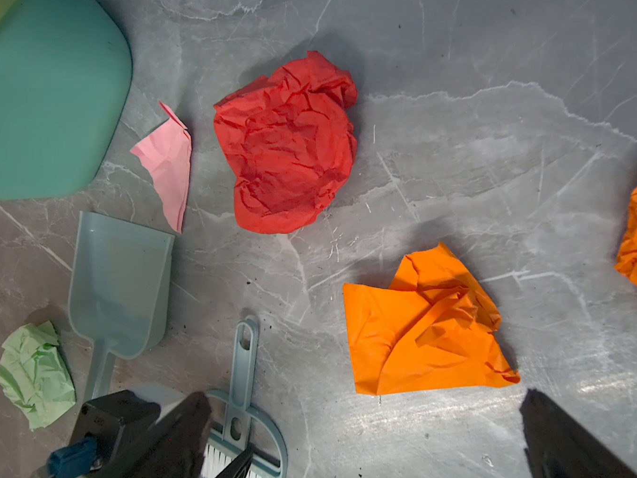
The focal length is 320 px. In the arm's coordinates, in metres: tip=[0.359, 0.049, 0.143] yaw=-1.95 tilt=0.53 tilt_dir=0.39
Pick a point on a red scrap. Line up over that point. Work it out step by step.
Red scrap: pixel (285, 148)
Where the gripper would land: (430, 293)
Offset right in the picture ≈ -0.100 m
Offset up in the picture ≈ 0.088 m
Picture right, in the arm's axes = (cos(yaw), sin(yaw)) = (cos(-1.95), sin(-1.95)) = (-0.370, -0.929)
Picture up, in the arm's axes = (-sin(yaw), cos(yaw)) = (0.929, -0.370)
Move = offset right · picture right + offset up · picture up = -0.100 · (-0.370, -0.929) + 0.088 · (0.929, -0.370) = (0.119, 0.060) m
New position = tip + move = (0.359, 0.049) + (0.119, 0.060) = (0.478, 0.109) m
Distance to move = √(0.119² + 0.060²) = 0.133 m
Lined up before the move (within 0.02 m)? 0.133 ≥ 0.02, so no
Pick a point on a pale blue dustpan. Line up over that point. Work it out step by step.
Pale blue dustpan: pixel (119, 276)
Where the gripper would land: (430, 293)
Offset right in the picture ≈ -0.321 m
Offset up in the picture ≈ -0.021 m (measured parallel to the ground, though from here the point appears above the landing spot)
Picture right, in the arm's axes = (cos(yaw), sin(yaw)) = (cos(-1.95), sin(-1.95)) = (-0.370, -0.929)
Picture up, in the arm's axes = (-sin(yaw), cos(yaw)) = (0.929, -0.370)
Move = offset right · picture right + offset up · picture up = -0.321 · (-0.370, -0.929) + (-0.021) · (0.929, -0.370) = (0.099, 0.306) m
New position = tip + move = (0.359, 0.049) + (0.099, 0.306) = (0.458, 0.355) m
Distance to move = √(0.099² + 0.306²) = 0.322 m
Lined up before the move (within 0.02 m)? 0.322 ≥ 0.02, so no
